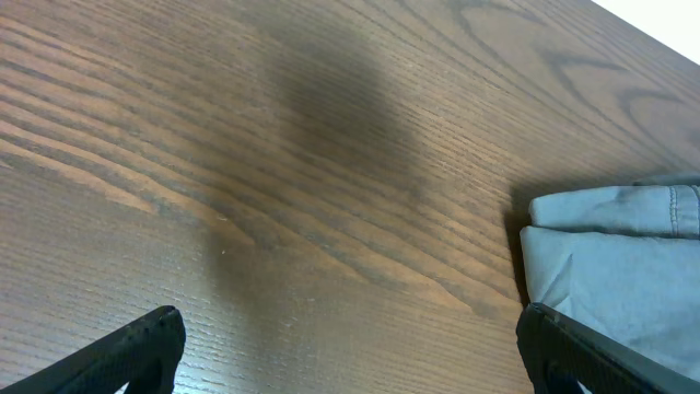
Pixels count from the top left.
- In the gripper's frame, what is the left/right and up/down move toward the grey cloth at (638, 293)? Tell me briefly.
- Shift 221 mm to the right and 114 mm down.
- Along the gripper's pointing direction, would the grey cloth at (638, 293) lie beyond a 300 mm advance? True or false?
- False
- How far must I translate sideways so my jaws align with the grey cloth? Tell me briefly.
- I'd say 221 mm to the right.
